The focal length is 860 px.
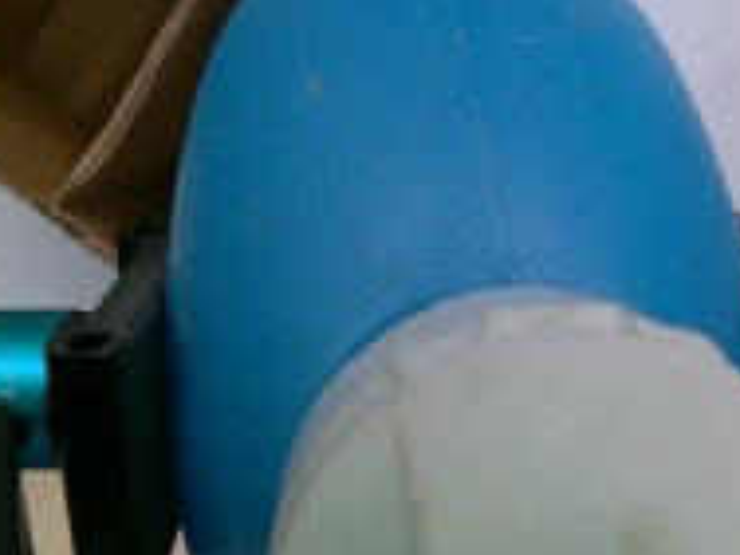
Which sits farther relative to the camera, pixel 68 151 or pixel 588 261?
pixel 68 151

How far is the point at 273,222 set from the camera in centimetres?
8.4

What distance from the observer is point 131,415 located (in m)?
0.08

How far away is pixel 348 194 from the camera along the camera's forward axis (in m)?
0.08

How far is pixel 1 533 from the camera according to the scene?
0.06m

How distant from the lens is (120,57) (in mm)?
366

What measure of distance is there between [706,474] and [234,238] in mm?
50

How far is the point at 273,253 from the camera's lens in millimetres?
83

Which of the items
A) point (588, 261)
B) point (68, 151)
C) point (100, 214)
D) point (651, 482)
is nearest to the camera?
point (651, 482)

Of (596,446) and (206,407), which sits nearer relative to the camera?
(596,446)

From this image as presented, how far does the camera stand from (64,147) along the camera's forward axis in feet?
0.95

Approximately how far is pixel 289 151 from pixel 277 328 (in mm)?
18

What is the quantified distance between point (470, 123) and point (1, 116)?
0.768ft

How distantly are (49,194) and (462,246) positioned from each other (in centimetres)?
17.3

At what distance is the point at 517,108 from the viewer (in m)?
0.08

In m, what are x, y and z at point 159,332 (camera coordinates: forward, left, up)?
(0.090, 0.022, -0.006)

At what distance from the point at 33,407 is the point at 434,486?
4.7 cm

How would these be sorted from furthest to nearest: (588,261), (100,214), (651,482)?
(100,214)
(588,261)
(651,482)

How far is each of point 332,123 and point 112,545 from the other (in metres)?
0.05

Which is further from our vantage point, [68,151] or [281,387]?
[68,151]

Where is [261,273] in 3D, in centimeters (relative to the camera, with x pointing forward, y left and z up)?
(8.3, 1.1, 0.0)

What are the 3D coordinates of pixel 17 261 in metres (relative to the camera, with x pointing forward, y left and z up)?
(0.390, 0.161, 0.007)

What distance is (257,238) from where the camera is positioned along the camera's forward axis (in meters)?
0.08
